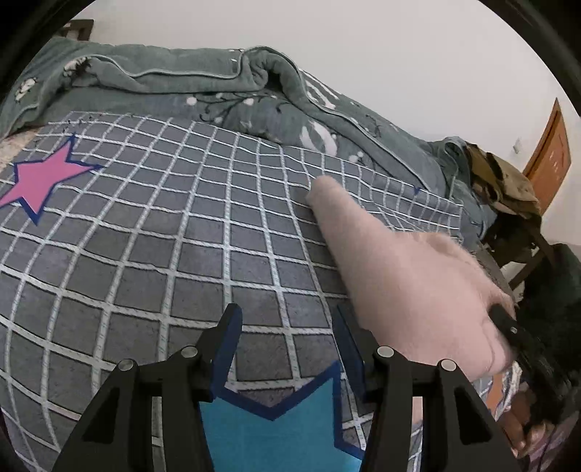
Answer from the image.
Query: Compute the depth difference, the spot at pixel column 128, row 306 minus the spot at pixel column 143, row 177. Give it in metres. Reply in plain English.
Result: Around -0.097m, I think.
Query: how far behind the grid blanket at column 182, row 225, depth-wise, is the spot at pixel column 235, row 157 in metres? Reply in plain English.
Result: It's 0.142m farther away.
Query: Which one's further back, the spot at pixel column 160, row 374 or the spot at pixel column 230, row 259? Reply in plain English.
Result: That would be the spot at pixel column 230, row 259.
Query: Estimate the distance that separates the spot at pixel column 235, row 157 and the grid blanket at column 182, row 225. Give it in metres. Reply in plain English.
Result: 0.193m
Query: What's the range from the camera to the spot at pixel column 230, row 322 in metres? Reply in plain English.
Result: 0.097m.
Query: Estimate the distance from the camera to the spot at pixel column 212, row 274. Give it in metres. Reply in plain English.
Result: 0.165m from the camera.
